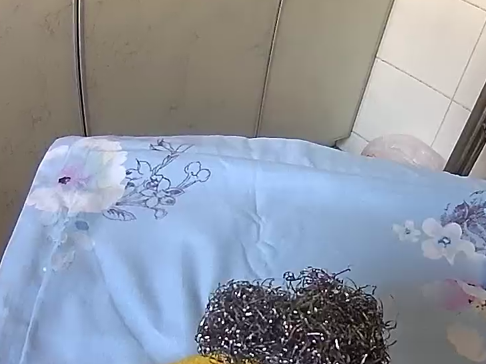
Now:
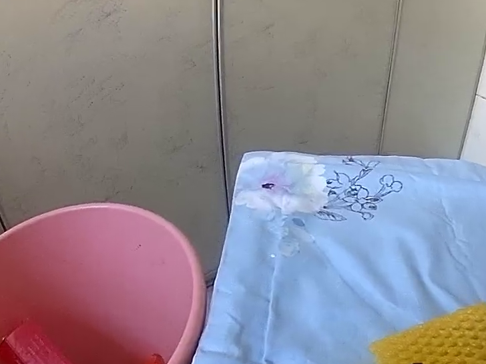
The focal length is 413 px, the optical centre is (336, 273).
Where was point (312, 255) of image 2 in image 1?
[86, 267]
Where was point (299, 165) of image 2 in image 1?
[101, 153]
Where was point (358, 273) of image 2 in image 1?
[128, 289]
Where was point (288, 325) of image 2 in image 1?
[42, 356]
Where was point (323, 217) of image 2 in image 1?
[112, 216]
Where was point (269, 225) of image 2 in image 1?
[50, 231]
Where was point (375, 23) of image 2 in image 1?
out of view
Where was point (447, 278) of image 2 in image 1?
hidden
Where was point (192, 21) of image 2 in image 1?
out of view
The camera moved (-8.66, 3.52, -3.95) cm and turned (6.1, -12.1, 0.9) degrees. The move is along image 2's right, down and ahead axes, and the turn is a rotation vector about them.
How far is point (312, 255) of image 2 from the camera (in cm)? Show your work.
Match in image 1: (86, 267)
Lens distortion: too large to triangulate
Depth by eye ≈ 28.1 cm
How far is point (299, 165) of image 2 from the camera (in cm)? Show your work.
Match in image 1: (101, 153)
Lens distortion: too large to triangulate
Depth by eye ≈ 34.6 cm
